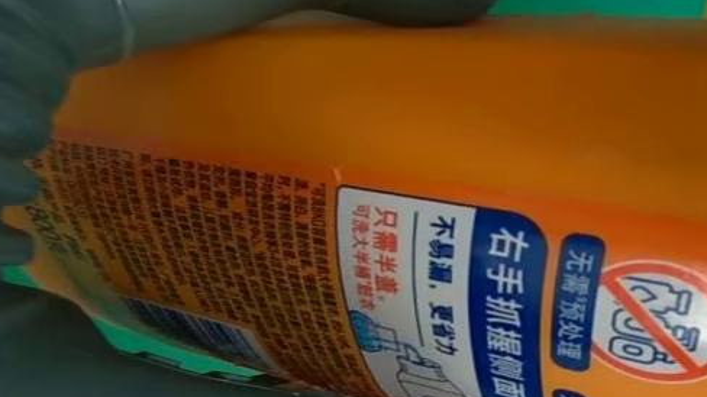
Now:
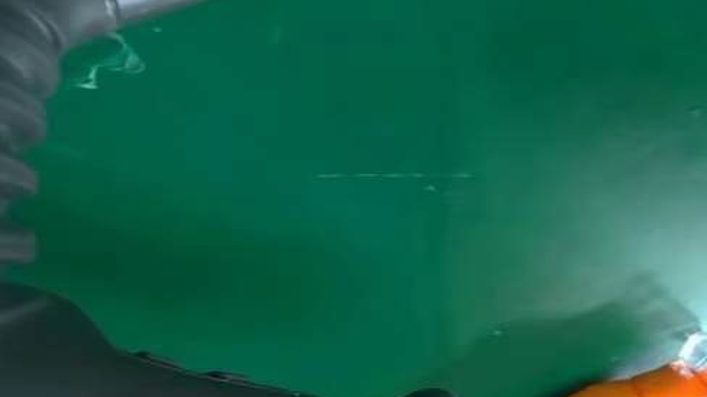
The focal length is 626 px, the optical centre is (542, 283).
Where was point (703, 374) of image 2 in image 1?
out of view
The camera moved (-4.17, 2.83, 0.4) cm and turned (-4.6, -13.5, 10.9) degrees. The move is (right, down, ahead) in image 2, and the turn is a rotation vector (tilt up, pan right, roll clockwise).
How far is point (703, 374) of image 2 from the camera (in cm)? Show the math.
Same point in image 1: out of view, so can't triangulate
Depth by eye ≈ 32.0 cm
